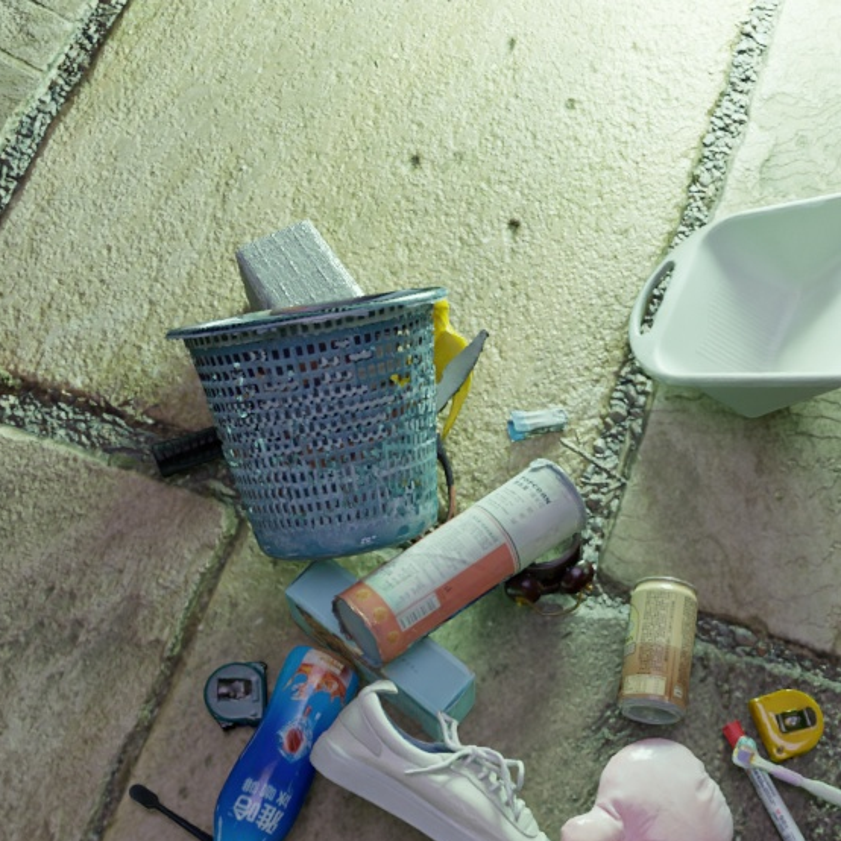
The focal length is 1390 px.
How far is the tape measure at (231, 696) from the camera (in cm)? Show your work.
Edges: (233, 662), (233, 729)
Physical span across the line of sight ≈ 5.7 cm
Apparent span = 729 − 662 = 67 px
Depth = focal length × physical span ÷ apparent span = 1390 × 5.7 ÷ 67 = 118.3 cm
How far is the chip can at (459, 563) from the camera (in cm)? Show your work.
Edges: (346, 638), (574, 484)
Physical span across the line of sight ≈ 22.3 cm
Apparent span = √((574 − 346)² + (638 − 484)²) = 275 px
Depth = focal length × physical span ÷ apparent span = 1390 × 22.3 ÷ 275 = 112.7 cm
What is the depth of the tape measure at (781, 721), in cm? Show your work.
Edges: (754, 735), (823, 714)
Physical span across the line of sight ≈ 6.1 cm
Apparent span = √((823 − 754)² + (735 − 714)²) = 72 px
Depth = focal length × physical span ÷ apparent span = 1390 × 6.1 ÷ 72 = 117.8 cm
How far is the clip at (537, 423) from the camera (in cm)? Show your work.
Edges: (506, 426), (568, 417)
Physical span across the line of sight ≈ 5.8 cm
Apparent span = √((568 − 506)² + (426 − 417)²) = 63 px
Depth = focal length × physical span ÷ apparent span = 1390 × 5.8 ÷ 63 = 128.0 cm
